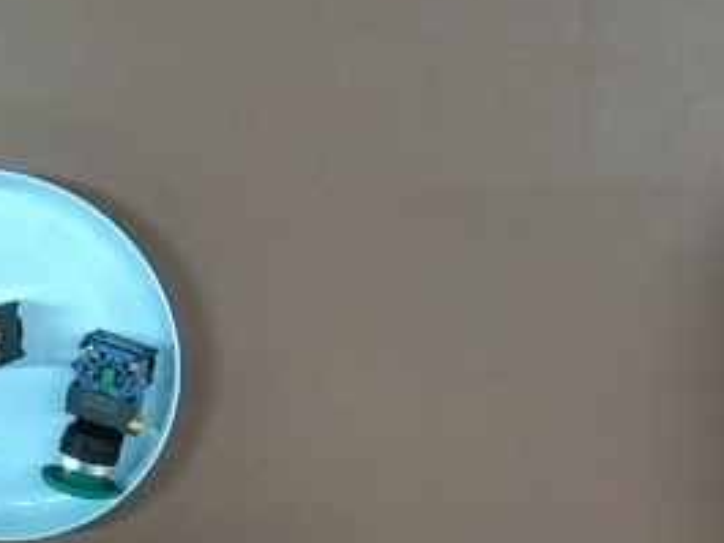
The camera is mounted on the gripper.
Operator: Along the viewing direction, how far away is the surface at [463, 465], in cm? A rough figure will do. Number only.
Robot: 53
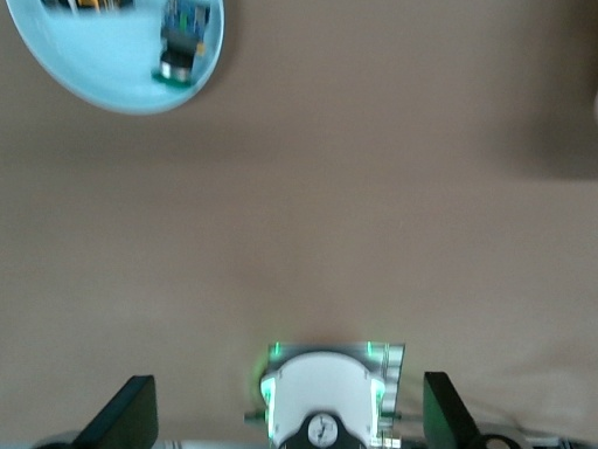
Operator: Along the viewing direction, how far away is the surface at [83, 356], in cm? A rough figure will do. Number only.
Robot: 69
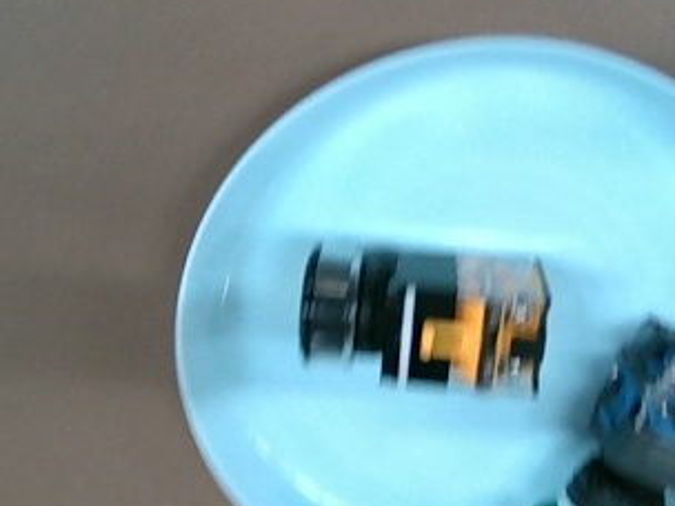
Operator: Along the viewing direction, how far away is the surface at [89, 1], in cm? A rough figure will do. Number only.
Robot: 24
